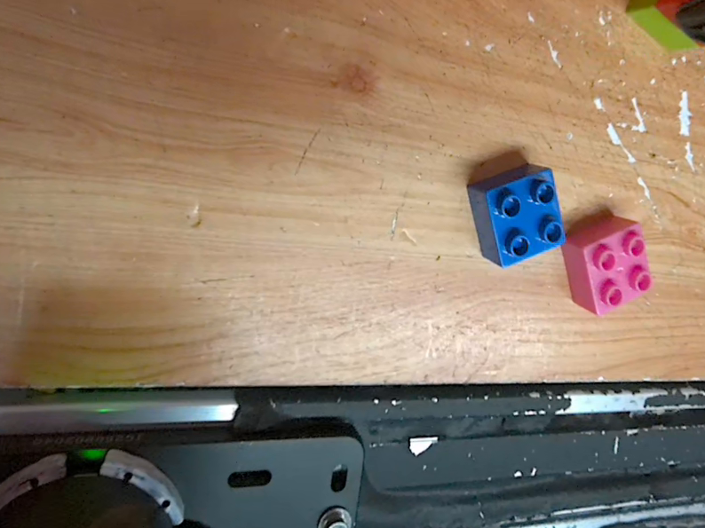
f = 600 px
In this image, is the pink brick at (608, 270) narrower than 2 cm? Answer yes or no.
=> No.
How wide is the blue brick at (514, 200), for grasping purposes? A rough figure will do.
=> About 4 cm, judging by the image.
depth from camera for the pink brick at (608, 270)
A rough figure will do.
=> About 26 cm from the camera.
